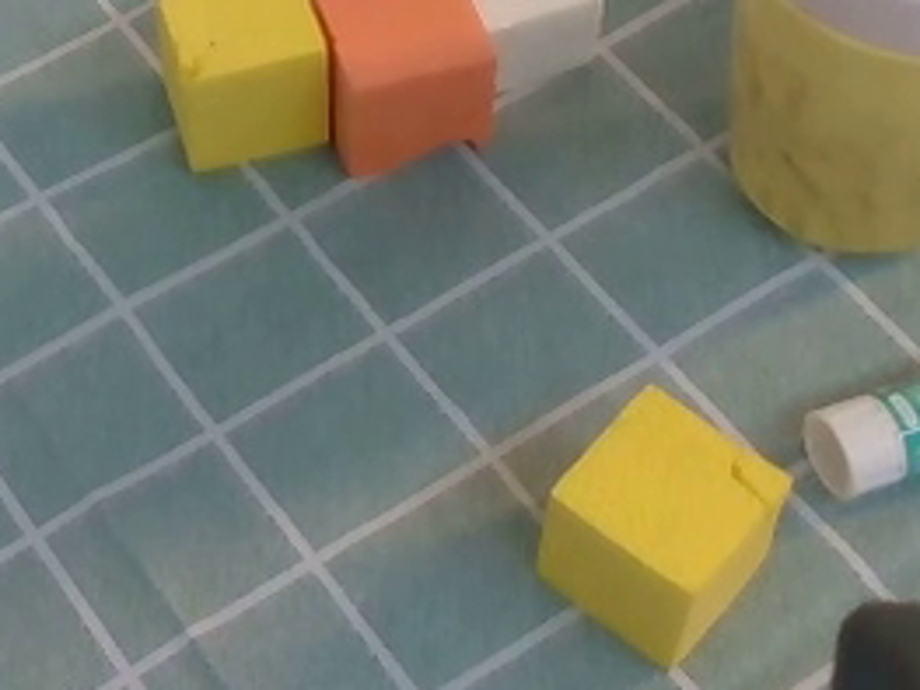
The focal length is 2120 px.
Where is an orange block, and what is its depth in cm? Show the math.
Location: (411, 47)
Edges: (334, 80), (491, 43)
Size in pixels = sqrt((491 - 334)**2 + (80 - 43)**2) = 161 px
Real size ~ 3.8 cm
Distance from the camera = focal length * real size / size in pixels = 2120 * 3.8 / 161 = 50.0 cm
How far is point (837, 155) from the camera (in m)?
0.465
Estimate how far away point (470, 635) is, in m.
0.449
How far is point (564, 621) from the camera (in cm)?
45.0
